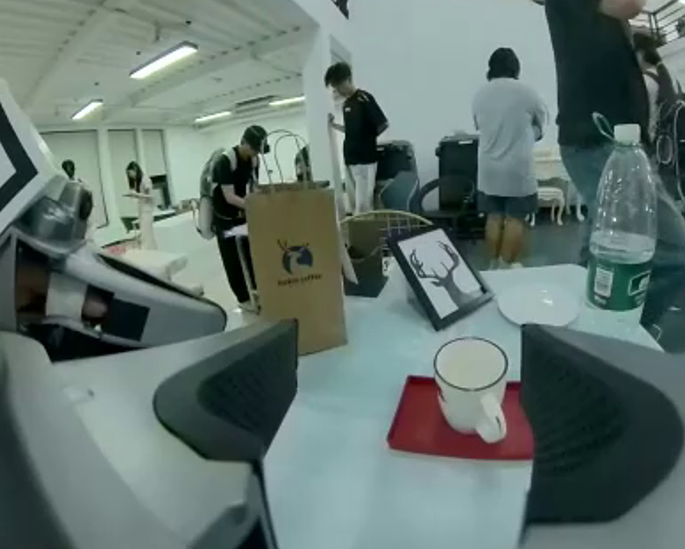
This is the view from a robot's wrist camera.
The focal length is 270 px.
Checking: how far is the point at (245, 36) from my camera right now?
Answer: 96.2 in
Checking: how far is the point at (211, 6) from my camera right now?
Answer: 66.2 in
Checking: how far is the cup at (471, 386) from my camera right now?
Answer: 9.3 in
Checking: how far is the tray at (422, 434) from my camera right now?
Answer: 11.7 in
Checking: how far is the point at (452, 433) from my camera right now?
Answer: 11.3 in
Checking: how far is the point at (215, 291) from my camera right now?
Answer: 113.5 in
